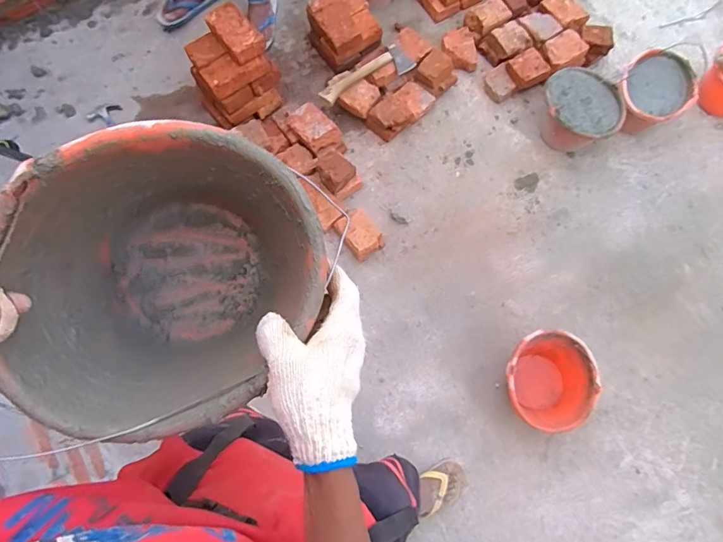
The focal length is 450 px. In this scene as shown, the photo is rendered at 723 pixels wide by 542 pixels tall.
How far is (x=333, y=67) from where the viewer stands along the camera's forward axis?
58.27 inches

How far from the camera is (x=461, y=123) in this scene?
1.471m

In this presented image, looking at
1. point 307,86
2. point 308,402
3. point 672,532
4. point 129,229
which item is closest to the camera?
point 308,402

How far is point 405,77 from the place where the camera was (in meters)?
1.438

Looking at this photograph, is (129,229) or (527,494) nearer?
(129,229)

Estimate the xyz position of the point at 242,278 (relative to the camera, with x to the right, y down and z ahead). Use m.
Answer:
(-0.132, 0.009, 0.494)

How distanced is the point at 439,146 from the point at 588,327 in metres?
0.720

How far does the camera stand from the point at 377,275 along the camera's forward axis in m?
1.366

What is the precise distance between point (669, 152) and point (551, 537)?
3.888ft

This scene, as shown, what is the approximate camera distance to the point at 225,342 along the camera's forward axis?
18.26 inches

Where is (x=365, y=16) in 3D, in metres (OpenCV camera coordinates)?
(0.013, -0.832, 1.455)

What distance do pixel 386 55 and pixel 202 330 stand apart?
4.019 ft

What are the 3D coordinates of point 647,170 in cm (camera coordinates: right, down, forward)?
(88.9, -31.3, 138.6)

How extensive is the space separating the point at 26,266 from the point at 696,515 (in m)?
1.508

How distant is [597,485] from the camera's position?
1.178m

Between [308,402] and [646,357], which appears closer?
[308,402]

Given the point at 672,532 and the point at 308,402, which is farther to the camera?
the point at 672,532

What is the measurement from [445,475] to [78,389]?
1.046 metres

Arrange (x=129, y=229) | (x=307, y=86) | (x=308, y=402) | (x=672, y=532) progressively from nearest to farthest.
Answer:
(x=308, y=402) → (x=129, y=229) → (x=672, y=532) → (x=307, y=86)

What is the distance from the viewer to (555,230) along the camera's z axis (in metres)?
1.364

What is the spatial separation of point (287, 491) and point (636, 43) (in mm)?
1726

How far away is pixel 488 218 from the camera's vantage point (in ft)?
4.518

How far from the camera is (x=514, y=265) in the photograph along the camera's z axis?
1347mm
